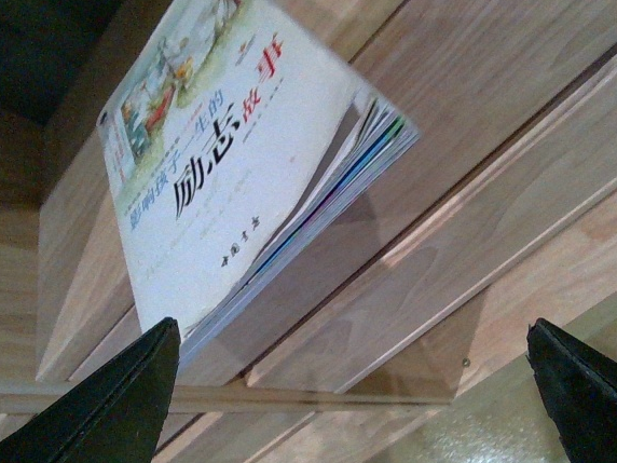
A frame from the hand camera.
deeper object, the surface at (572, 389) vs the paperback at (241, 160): paperback at (241, 160)
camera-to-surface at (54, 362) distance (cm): 26.6
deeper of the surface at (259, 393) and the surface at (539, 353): surface at (259, 393)
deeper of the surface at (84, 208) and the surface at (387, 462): surface at (387, 462)
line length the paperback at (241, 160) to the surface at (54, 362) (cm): 19.5
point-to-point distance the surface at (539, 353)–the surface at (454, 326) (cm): 74.7
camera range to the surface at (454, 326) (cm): 79.3
